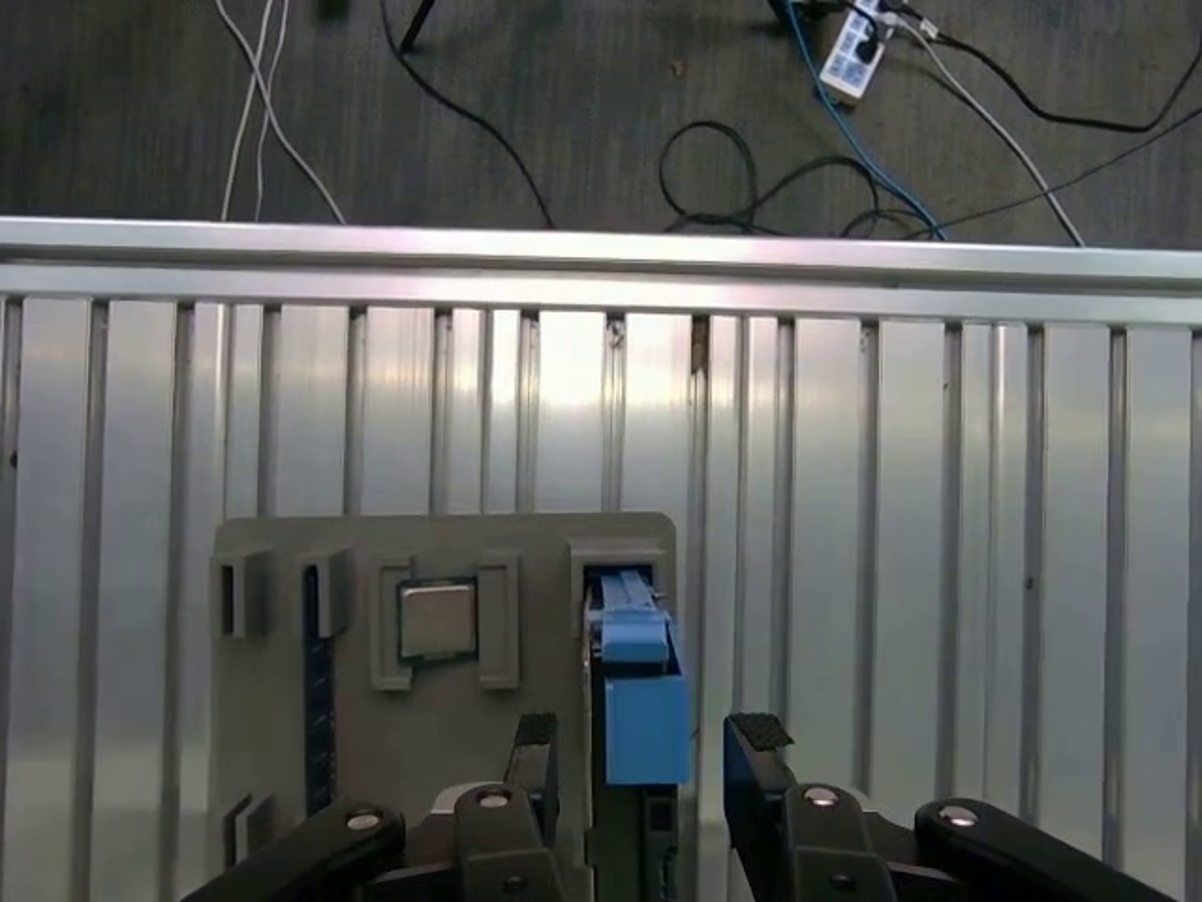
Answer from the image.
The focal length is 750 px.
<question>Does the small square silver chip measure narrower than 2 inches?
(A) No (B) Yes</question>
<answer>(B)</answer>
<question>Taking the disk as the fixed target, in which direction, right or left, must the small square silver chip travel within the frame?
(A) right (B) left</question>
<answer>(A)</answer>
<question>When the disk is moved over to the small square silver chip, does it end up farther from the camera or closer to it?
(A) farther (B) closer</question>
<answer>(A)</answer>
